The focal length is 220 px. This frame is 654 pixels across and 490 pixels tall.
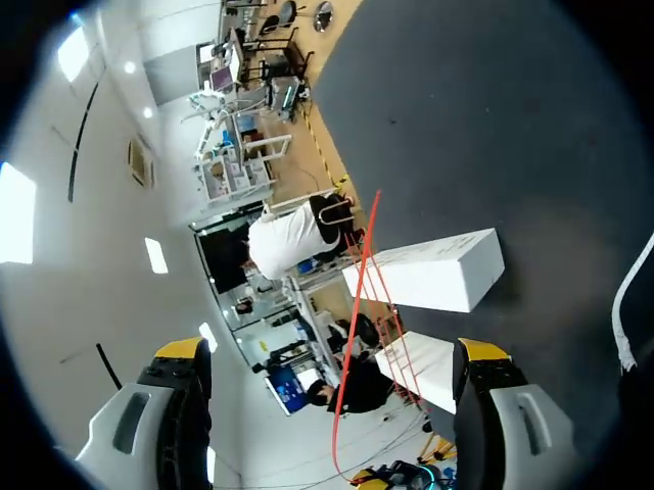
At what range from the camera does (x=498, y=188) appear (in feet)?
0.66

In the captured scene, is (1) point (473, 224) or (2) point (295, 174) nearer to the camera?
(1) point (473, 224)

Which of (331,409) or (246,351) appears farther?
(246,351)

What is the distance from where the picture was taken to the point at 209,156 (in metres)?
2.15

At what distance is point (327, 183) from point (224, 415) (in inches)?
156.25

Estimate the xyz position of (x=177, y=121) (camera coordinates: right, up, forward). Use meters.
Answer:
(-3.798, 3.130, 3.548)

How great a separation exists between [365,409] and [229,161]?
4905 mm

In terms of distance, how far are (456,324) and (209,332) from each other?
16.874 feet

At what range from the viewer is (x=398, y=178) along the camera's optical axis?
14.14 inches

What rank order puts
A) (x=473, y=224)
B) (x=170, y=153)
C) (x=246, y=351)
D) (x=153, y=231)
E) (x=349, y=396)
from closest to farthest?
1. (x=473, y=224)
2. (x=349, y=396)
3. (x=153, y=231)
4. (x=170, y=153)
5. (x=246, y=351)

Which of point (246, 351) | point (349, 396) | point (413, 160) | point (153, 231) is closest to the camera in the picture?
point (413, 160)

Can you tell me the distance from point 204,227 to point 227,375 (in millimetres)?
3786

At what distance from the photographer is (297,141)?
2558mm

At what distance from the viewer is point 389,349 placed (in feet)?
1.43

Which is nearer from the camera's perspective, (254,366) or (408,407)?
(408,407)

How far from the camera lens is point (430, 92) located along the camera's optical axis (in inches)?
8.77

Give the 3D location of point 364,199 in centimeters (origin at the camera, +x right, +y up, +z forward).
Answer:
(7.2, 11.3, 47.5)

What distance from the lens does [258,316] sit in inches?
218.75

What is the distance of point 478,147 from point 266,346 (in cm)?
631.3

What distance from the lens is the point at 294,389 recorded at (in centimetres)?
212.4

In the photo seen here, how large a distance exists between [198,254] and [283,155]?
152.65 inches

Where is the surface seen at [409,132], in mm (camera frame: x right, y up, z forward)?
(123, 188, 293)

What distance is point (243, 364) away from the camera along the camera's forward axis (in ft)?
16.88
